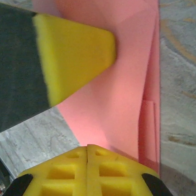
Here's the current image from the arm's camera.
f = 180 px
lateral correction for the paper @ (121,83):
Right.
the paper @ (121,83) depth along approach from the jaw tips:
0.5 in.
